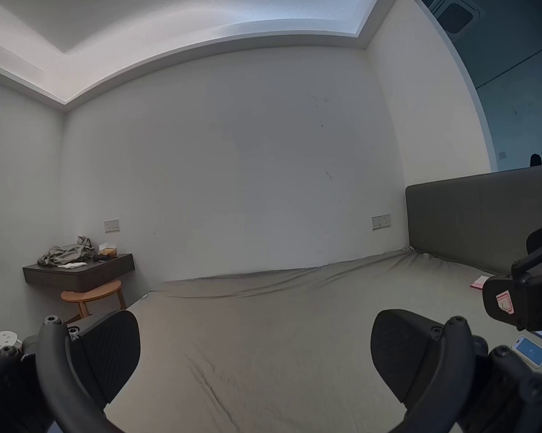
In three-dimensional space, how far apart are the spot at pixel <345, 292> and the spot at pixel <344, 204>? Answer: 0.70 m
Estimate the camera's range to the spot at pixel <93, 278>. Answer: 0.94 m
Which one's further back, the spot at pixel <345, 292> or the spot at pixel <307, 204>? Answer: The spot at pixel <307, 204>
depth from camera for the spot at pixel <344, 204> Answer: 1.46 m
